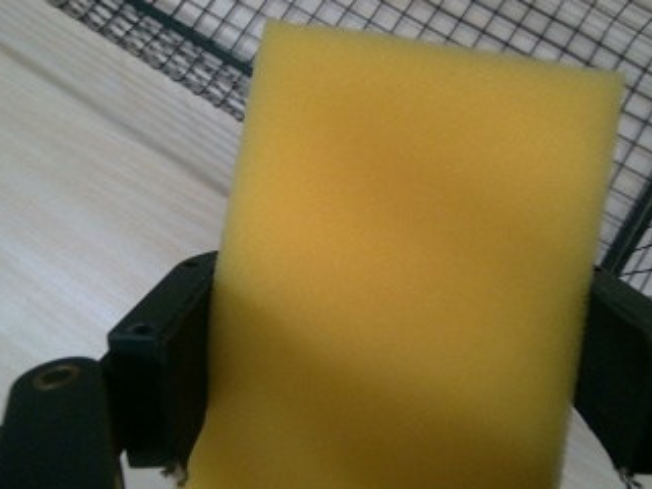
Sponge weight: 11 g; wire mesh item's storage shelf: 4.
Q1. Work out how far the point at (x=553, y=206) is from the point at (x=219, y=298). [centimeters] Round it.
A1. around 6 cm

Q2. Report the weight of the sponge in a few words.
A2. 11 g

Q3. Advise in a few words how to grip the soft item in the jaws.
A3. Squeeze gently from the sides

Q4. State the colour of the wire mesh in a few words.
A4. Black or very dark

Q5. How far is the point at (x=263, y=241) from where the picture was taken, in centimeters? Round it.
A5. around 8 cm

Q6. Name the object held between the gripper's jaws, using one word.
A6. Sponge

